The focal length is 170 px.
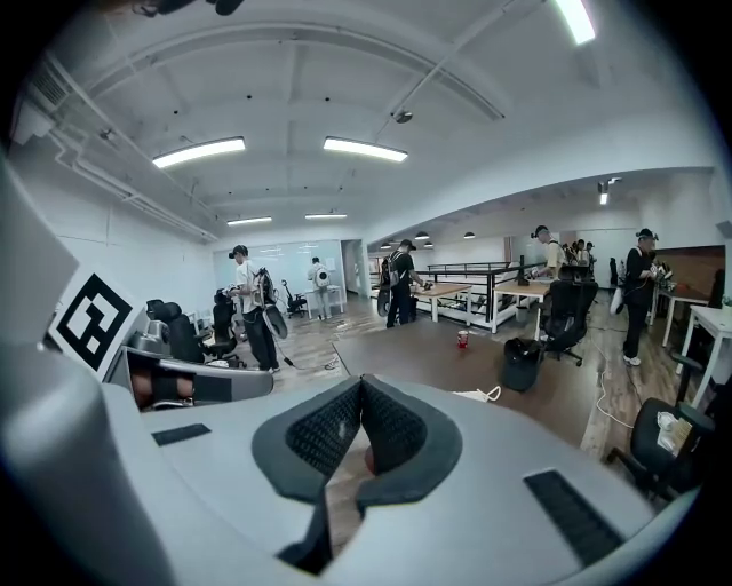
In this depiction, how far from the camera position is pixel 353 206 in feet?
18.58

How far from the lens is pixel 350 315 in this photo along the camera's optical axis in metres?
4.49

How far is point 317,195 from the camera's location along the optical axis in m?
4.58

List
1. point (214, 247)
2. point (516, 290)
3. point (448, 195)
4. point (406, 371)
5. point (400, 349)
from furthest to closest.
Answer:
point (214, 247)
point (448, 195)
point (516, 290)
point (400, 349)
point (406, 371)

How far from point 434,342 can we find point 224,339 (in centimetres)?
250.1

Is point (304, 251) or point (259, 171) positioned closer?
point (259, 171)

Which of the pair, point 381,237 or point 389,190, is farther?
point 381,237

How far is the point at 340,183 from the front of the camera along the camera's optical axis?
4149 mm

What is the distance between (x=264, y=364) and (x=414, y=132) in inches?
170.31

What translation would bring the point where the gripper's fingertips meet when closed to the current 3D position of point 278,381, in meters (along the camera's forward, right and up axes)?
(1.773, -1.070, -1.099)

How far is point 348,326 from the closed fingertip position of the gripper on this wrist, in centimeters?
361.8

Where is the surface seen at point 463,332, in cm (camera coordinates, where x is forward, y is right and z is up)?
(82.9, 52.7, -22.7)

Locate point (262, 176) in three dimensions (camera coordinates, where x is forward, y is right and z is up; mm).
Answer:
(3201, -2342, 2594)

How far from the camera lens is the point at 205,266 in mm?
4155

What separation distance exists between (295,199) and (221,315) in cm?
402.5

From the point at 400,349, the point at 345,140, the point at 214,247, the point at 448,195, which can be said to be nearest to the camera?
the point at 400,349

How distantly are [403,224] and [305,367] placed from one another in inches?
153.42

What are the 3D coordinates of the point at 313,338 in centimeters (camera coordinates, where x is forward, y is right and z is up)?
(318.7, -97.6, -93.5)

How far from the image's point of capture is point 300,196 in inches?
174.71

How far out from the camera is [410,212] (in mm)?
3916

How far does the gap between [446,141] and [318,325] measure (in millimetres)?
4696

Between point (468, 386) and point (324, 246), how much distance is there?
5.61 m

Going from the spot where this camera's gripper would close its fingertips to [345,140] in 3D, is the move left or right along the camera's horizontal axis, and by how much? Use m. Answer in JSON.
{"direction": "left", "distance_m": 0.218}

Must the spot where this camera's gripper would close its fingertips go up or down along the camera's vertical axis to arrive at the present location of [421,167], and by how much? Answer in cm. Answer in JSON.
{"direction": "up", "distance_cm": 271.3}

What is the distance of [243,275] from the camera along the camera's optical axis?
1.81 metres

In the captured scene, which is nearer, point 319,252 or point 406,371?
point 406,371

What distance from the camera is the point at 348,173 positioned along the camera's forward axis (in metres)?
3.69
